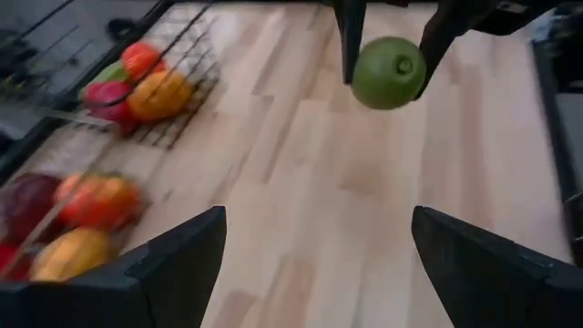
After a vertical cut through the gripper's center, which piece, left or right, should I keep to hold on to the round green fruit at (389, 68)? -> Right.
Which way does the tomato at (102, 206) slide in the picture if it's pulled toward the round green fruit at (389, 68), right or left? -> Right.
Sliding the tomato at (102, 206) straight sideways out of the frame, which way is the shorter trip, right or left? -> Left.
